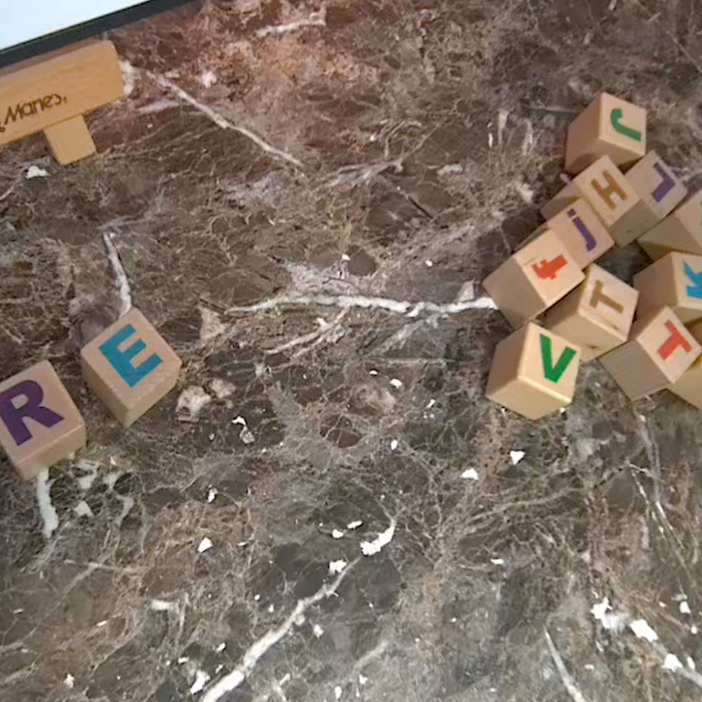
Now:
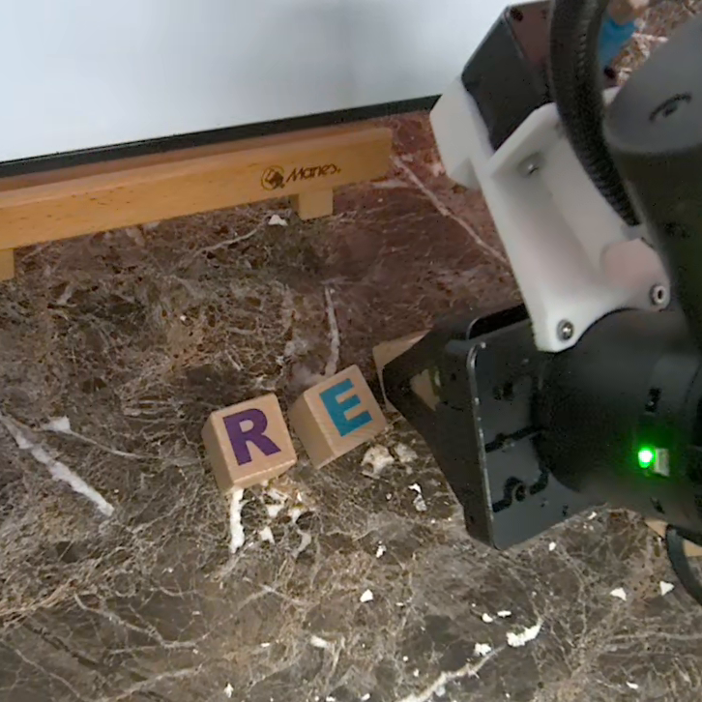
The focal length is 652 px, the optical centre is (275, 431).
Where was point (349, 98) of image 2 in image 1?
[58, 16]
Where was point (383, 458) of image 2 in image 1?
[199, 398]
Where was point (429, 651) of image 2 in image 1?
[282, 582]
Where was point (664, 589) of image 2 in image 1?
[515, 458]
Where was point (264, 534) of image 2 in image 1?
[80, 509]
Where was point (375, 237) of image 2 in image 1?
[151, 167]
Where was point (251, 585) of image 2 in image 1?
[75, 566]
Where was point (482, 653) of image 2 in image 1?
[337, 570]
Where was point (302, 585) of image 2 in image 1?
[131, 552]
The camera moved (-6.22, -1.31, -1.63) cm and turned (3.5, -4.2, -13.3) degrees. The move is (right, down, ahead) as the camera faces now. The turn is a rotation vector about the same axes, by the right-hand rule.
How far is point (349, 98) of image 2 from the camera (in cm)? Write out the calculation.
Same point in image 1: (58, 16)
Lens distortion: small, but non-square pixels can throw off triangulation
Depth ≈ 28.2 cm
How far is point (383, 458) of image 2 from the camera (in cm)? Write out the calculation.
Same point in image 1: (199, 398)
Lens distortion: small
Corrected for the turn = (199, 398) rotated by (-3.5, 4.2, 13.3) degrees = (252, 427)
Shift in x = 252 − 383 = -131 px
Pixels from centre = 252 − 275 = -23 px
Depth = (focal length × move right − pixels from centre × move ahead) / shift = (652 × (-6.22) − (-23) × (-1.63)) / (-131) = (-4055.44 − 37.49) / (-131) = -4092.93 / (-131) = 31.2 cm
